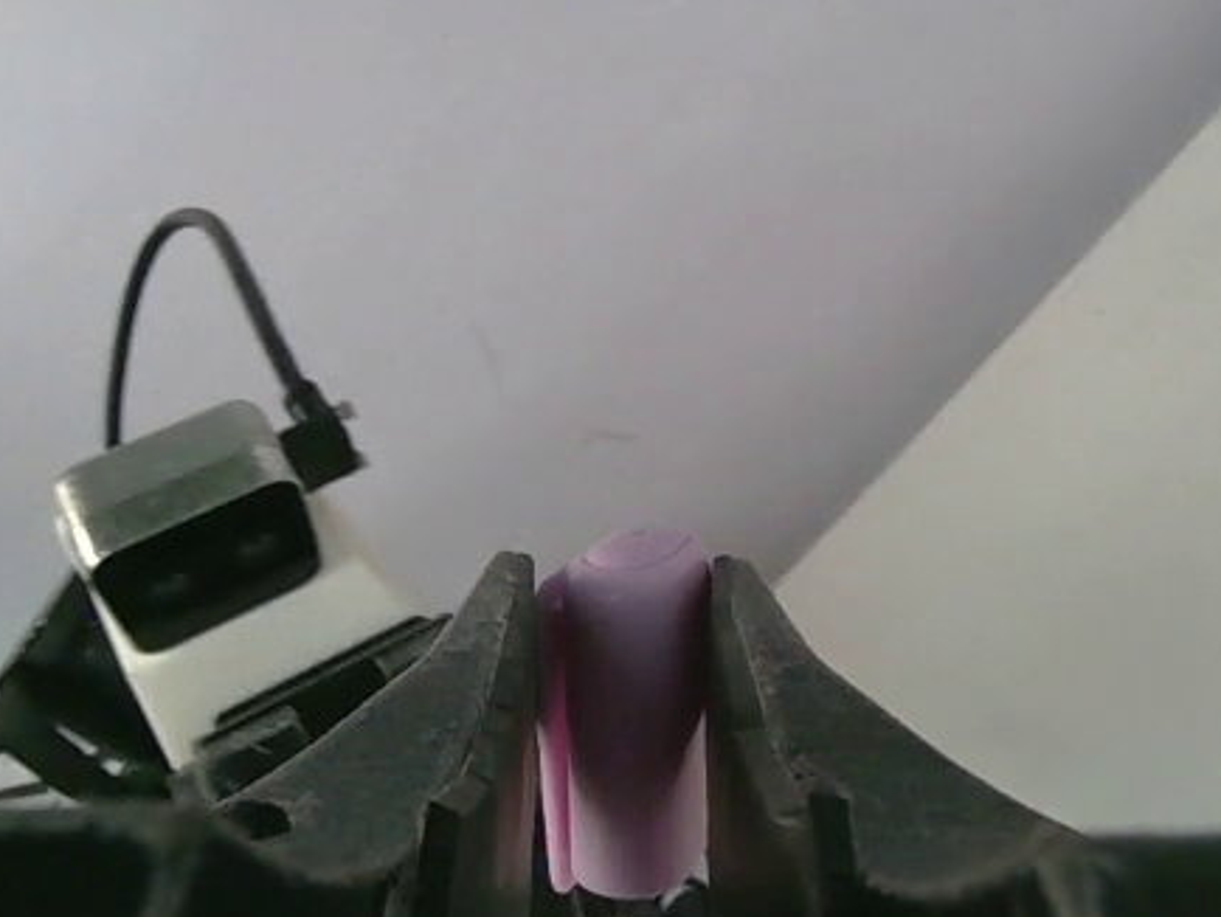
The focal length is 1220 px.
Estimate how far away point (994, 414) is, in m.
0.694
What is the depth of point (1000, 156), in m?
0.770
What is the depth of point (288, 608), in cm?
25.3
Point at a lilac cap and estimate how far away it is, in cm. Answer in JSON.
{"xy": [628, 592], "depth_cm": 12.8}
